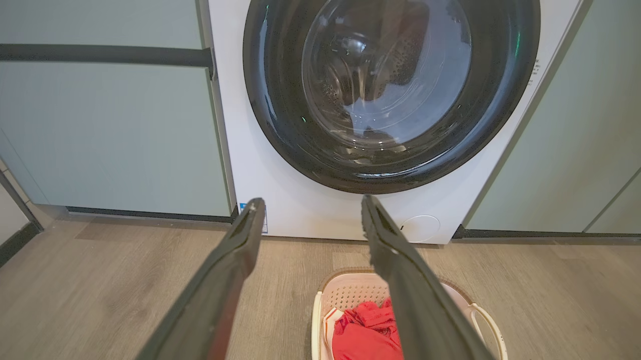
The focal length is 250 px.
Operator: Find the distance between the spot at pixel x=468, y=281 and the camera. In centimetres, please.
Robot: 65.4 centimetres.
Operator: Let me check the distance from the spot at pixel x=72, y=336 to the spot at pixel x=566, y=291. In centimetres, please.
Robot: 121.4 centimetres.
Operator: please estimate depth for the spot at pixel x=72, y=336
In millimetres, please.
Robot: 470 millimetres.
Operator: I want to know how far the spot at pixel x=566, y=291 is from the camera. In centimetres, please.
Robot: 64.8 centimetres.
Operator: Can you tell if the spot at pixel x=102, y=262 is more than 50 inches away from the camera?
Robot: No.
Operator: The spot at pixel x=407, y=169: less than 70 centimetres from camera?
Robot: Yes.
